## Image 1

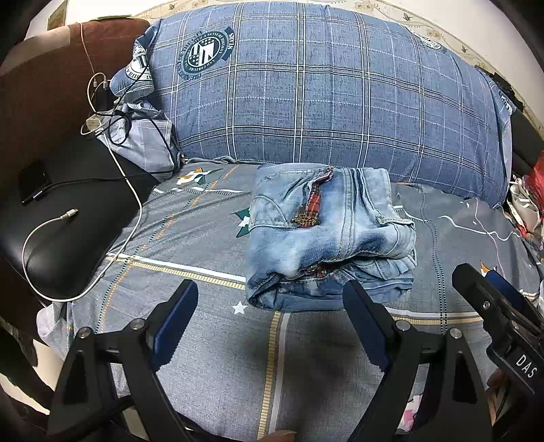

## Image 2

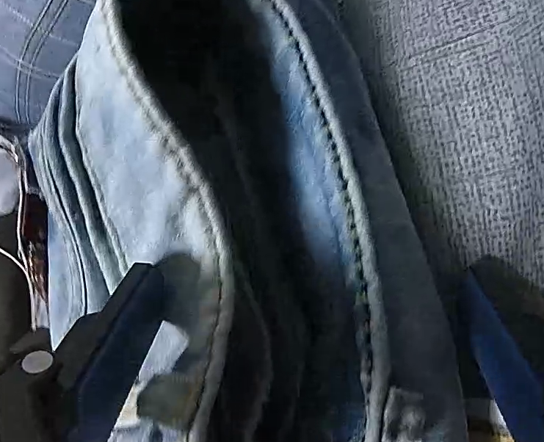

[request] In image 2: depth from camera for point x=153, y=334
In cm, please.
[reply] 11.4 cm
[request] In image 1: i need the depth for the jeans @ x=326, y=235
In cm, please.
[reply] 17.9 cm
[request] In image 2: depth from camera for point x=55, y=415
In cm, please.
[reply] 7.4 cm
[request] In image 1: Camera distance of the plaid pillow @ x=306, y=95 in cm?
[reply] 38.9 cm
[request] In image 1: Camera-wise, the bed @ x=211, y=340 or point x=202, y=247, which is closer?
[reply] The bed @ x=211, y=340
